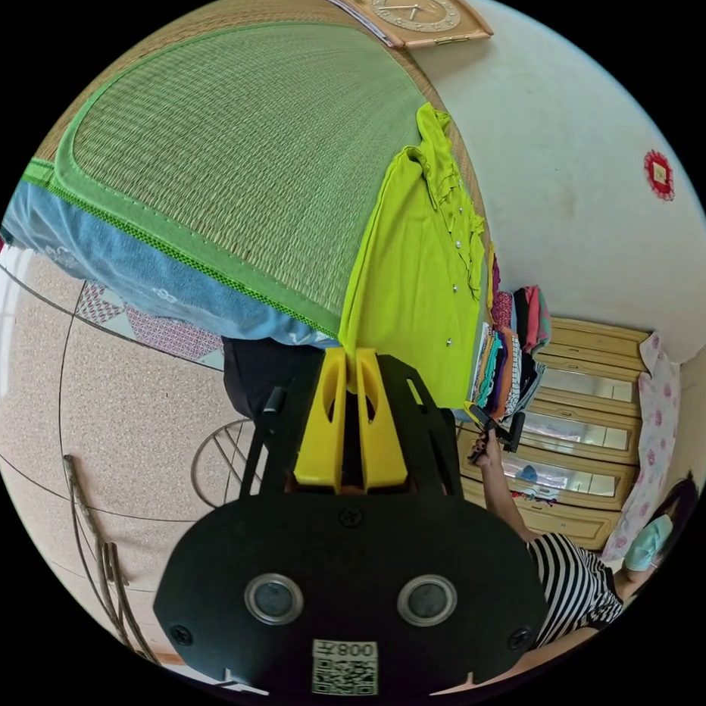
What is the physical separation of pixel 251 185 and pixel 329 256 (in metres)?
0.10

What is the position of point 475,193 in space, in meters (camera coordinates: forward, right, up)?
(0.748, 0.588, 0.768)

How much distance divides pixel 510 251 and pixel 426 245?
130.0cm

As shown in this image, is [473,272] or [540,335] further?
[540,335]

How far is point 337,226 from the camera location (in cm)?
19.7

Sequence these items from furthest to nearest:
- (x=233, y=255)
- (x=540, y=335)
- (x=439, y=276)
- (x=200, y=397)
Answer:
(x=540, y=335)
(x=200, y=397)
(x=439, y=276)
(x=233, y=255)

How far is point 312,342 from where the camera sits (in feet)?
0.80

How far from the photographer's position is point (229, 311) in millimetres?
169

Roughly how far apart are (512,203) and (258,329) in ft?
4.56

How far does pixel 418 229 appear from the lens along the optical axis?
336mm

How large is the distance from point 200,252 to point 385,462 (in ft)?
0.52

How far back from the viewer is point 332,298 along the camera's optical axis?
0.20 meters

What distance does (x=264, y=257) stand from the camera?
0.14 m

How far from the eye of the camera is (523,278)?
1275 mm

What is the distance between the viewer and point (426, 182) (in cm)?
33.2

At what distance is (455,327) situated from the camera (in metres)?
0.53

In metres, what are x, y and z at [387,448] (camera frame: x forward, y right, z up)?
(0.070, 0.012, -0.034)

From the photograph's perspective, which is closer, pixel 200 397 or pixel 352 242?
pixel 352 242

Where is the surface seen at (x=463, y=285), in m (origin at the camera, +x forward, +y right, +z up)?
(0.581, 0.340, 0.206)

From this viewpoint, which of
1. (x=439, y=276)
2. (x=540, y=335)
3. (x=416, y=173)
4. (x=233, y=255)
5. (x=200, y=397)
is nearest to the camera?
(x=233, y=255)

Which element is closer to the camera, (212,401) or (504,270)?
(212,401)

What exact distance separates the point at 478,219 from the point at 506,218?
20.05 inches

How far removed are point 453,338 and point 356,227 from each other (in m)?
0.41
